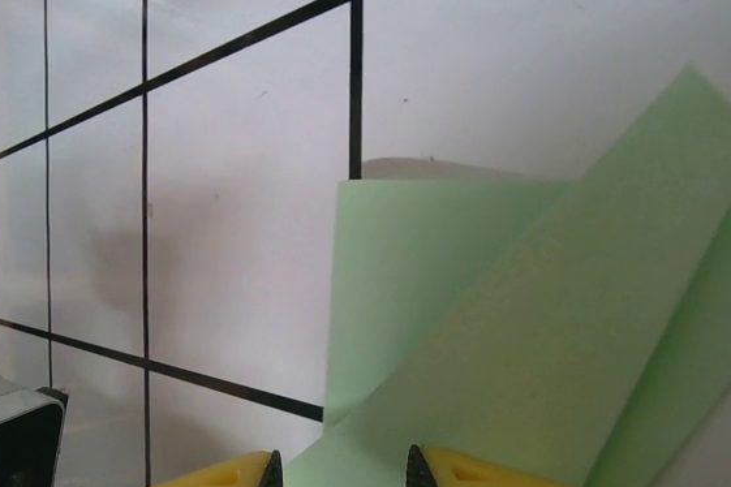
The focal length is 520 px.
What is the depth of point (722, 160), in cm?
7.2
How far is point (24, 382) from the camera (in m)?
0.287
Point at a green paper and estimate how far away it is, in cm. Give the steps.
Location: (521, 382)
Edges: (458, 301), (601, 444)
Size in the image = √((601 - 458)² + (444 - 301)²) = 202 px
True size ≈ 3.4 cm
Depth = focal length × true size / size in the image = 520 × 3.4 / 202 = 8.8 cm
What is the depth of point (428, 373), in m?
0.103
